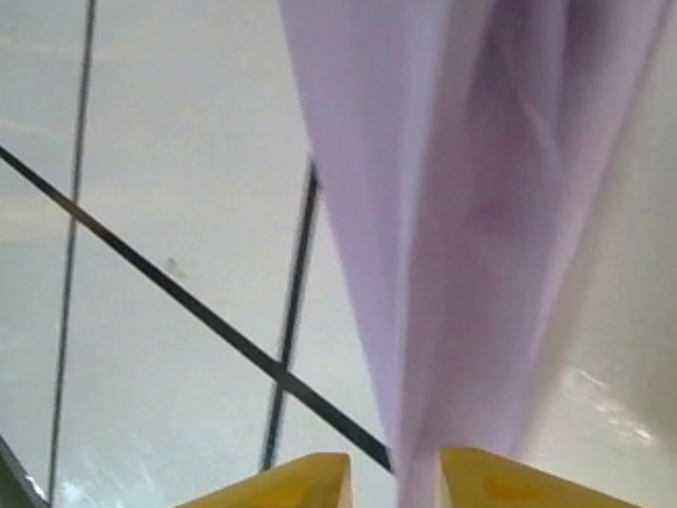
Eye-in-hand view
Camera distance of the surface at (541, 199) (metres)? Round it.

About 0.11 m.

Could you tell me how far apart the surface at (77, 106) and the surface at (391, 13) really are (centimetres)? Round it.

About 12 cm.

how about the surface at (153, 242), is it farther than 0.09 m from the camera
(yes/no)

Yes.

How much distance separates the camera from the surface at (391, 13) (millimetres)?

About 130 mm.

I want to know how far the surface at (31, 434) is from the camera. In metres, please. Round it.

About 0.27 m.

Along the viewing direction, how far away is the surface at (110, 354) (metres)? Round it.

About 0.22 m.

